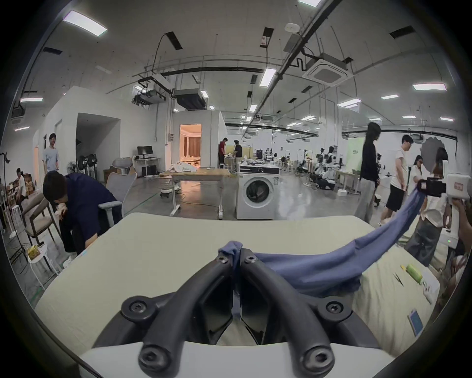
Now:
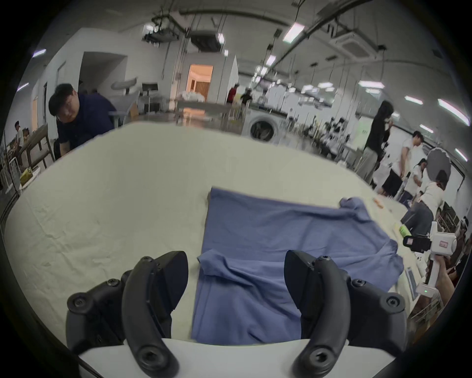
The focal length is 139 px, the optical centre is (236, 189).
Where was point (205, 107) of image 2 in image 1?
[198, 178]
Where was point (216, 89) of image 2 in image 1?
[207, 146]
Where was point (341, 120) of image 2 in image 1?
[331, 149]
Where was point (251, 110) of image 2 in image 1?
[243, 174]
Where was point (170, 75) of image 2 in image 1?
[163, 137]
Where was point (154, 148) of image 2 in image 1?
[155, 265]
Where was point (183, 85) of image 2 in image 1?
[176, 146]
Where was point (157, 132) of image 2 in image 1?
[155, 233]
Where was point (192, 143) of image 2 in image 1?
[190, 251]
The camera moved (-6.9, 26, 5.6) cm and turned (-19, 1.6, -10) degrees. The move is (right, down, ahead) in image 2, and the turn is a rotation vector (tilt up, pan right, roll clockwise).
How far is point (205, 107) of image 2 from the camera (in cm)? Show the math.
Match in image 1: (198, 178)
Lens distortion: too large to triangulate
Depth ≈ 165.3 cm
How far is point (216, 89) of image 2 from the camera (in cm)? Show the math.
Match in image 1: (207, 146)
Lens distortion: too large to triangulate
Depth ≈ 528.5 cm
